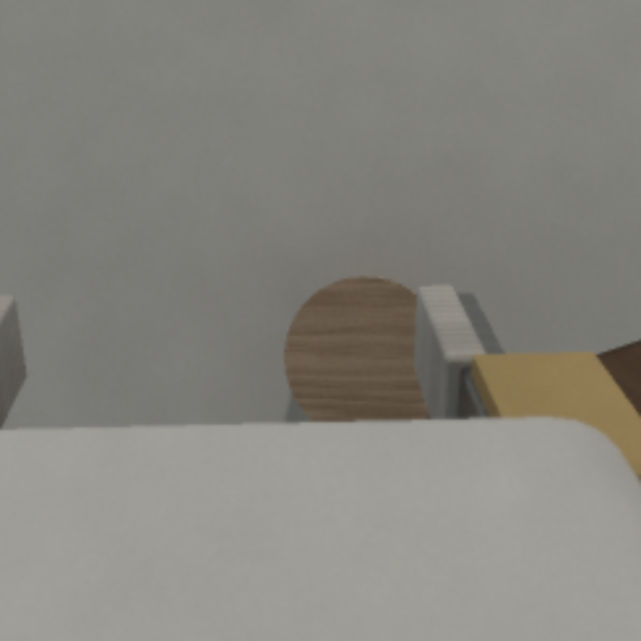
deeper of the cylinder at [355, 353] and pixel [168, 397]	pixel [168, 397]
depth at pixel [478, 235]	20 cm
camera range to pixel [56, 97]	21 cm
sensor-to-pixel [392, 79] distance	20 cm
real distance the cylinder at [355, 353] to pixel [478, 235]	5 cm
